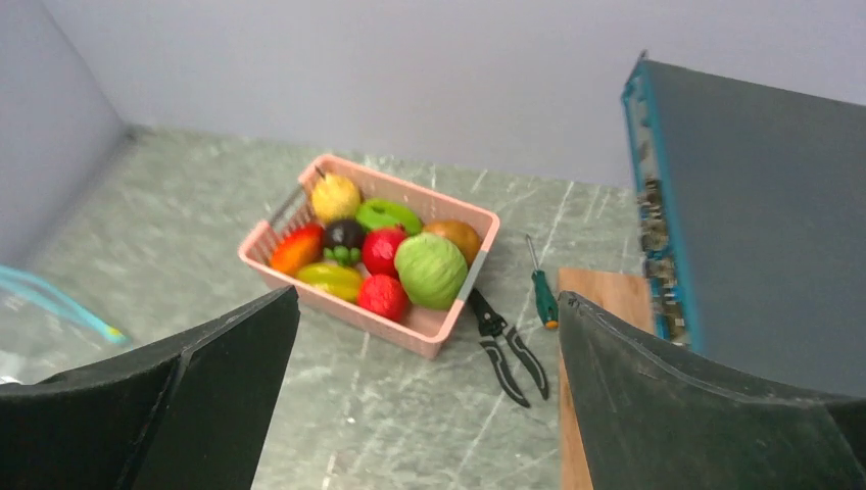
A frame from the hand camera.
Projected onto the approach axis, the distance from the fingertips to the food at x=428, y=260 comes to 24.3 cm.
